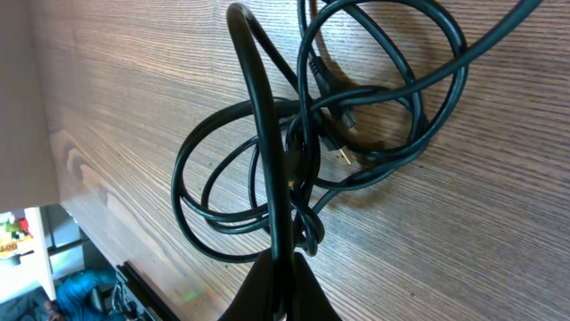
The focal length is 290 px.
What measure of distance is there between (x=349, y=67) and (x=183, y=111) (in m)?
0.20

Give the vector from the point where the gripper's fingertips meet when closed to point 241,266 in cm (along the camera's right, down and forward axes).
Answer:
(-4.3, 7.8, 21.2)

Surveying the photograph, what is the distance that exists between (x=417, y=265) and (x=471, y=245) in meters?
0.04

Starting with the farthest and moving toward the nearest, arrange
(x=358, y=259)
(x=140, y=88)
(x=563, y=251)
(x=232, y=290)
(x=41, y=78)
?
(x=41, y=78)
(x=140, y=88)
(x=232, y=290)
(x=358, y=259)
(x=563, y=251)

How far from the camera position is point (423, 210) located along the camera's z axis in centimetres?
17.6

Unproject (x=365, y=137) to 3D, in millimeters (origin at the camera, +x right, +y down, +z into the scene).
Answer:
(55, -14, 190)

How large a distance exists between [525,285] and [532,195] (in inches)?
1.95

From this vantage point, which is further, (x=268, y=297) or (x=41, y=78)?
(x=41, y=78)

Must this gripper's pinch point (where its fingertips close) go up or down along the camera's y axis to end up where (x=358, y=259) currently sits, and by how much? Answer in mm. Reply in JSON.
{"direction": "down", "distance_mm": 39}

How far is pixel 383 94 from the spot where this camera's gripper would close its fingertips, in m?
0.11

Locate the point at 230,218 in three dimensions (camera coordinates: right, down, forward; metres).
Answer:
(-0.033, 0.037, 0.181)

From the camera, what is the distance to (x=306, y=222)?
0.16 metres

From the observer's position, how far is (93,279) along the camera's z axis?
6.673 feet

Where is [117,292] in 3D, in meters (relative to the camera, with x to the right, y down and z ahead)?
(-0.297, 0.238, 0.515)

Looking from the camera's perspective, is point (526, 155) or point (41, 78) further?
point (41, 78)

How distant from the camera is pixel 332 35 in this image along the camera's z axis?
0.19 meters

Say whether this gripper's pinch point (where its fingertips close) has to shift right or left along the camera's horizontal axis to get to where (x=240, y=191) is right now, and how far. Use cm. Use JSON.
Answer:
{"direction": "left", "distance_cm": 4.0}

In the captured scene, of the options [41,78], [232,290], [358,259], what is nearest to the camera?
[358,259]

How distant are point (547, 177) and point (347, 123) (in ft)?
0.34

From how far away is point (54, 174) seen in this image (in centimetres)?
74.4

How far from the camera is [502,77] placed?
0.14m

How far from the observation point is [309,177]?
178 mm

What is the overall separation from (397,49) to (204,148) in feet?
0.70

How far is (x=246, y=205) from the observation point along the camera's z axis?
0.28 m

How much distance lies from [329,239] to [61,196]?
819mm

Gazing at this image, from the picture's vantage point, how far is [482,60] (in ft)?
0.47

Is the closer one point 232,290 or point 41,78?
point 232,290
